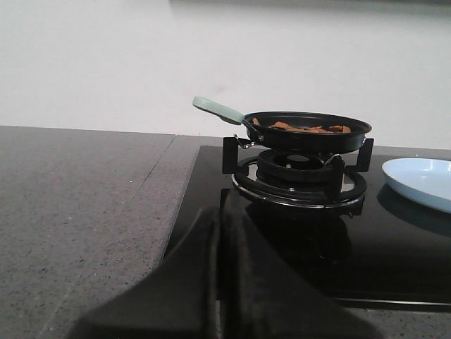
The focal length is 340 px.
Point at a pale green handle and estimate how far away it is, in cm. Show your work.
Position in the image: (218, 110)
Edges: (193, 101), (242, 120)
Apparent span = sqrt((242 - 193)^2 + (120 - 101)^2) = 53 px
Actual span ≈ 6.0 cm
Depth = focal length * actual span / apparent span = 340 * 6.0 / 53 = 38.5 cm
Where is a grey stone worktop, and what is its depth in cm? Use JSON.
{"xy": [78, 205], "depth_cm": 39.0}
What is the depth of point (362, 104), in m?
0.720
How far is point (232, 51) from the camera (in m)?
0.694
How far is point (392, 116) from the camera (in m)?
0.727
